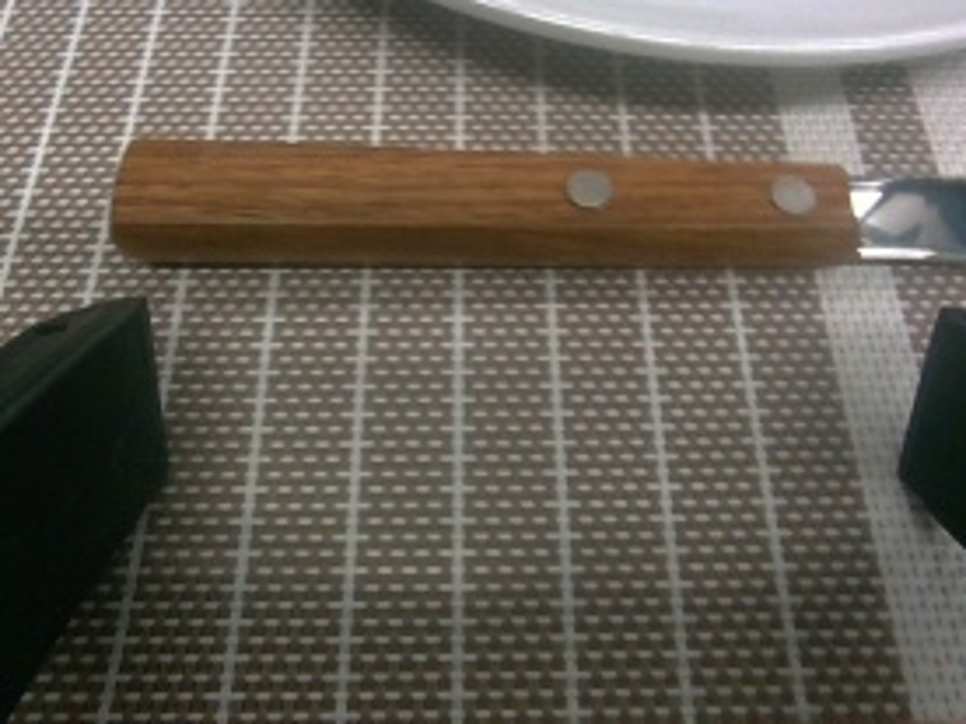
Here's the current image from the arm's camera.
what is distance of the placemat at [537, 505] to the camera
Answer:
9.2 centimeters
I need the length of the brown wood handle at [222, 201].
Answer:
9.6 centimeters
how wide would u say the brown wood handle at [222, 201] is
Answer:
1.4 centimeters
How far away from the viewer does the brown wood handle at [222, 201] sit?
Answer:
9.6 centimeters
